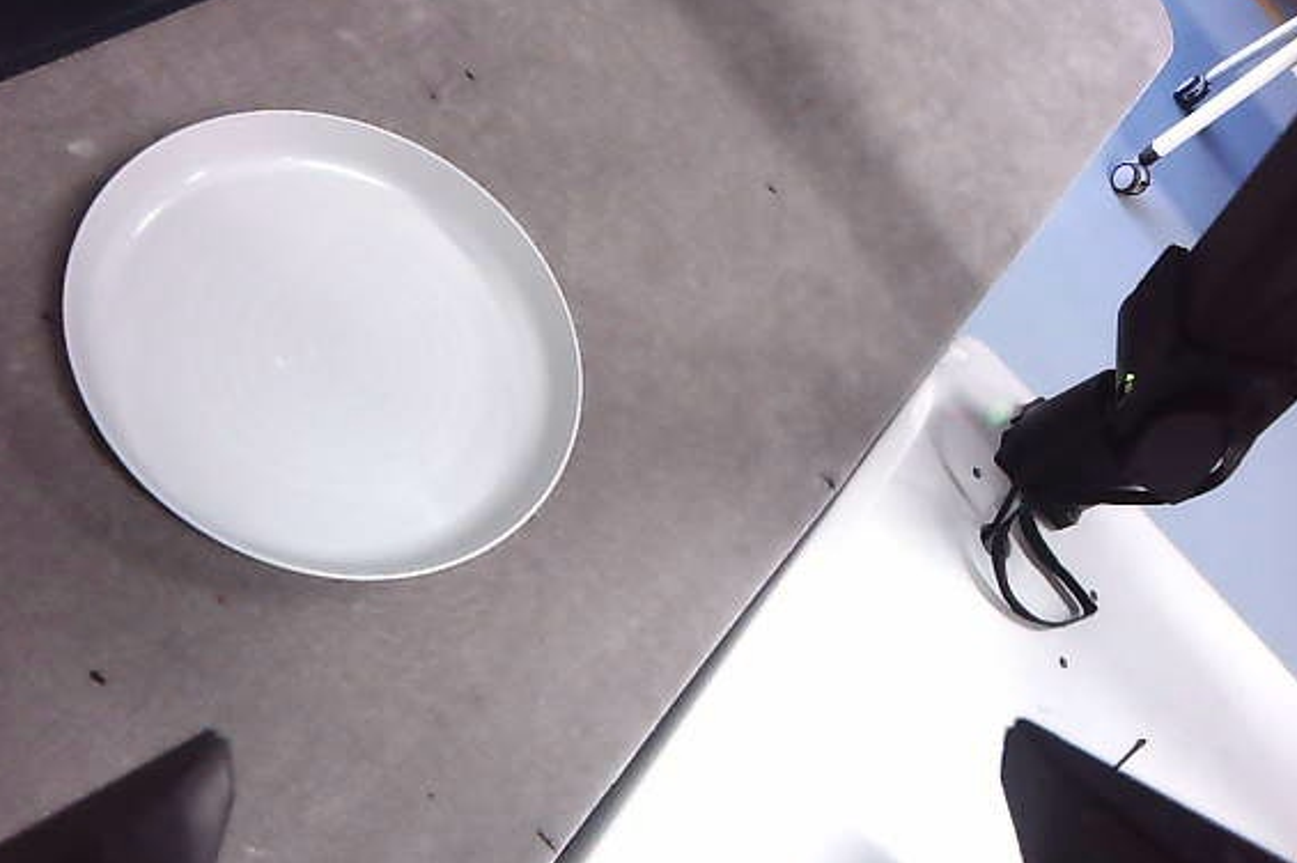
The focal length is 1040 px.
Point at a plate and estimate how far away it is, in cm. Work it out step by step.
Location: (320, 336)
Opposite edges: (81, 224), (563, 465)
Apparent span = √((563 − 81)² + (465 − 224)²) = 539 px
Physical span ≈ 18.8 cm
Depth = focal length × physical span / apparent span = 1040 × 18.8 / 539 = 36.3 cm
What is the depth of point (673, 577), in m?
0.439
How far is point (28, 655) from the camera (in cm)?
31.7
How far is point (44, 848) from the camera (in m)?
0.093
